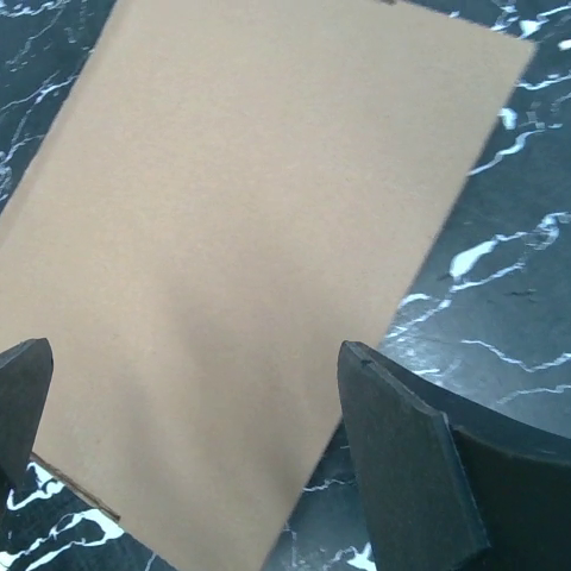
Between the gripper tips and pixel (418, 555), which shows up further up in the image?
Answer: the gripper tips
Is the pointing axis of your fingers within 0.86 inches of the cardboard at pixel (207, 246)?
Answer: no
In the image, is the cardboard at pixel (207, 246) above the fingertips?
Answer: yes
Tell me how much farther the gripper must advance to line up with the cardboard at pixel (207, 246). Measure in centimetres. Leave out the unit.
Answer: 7.9
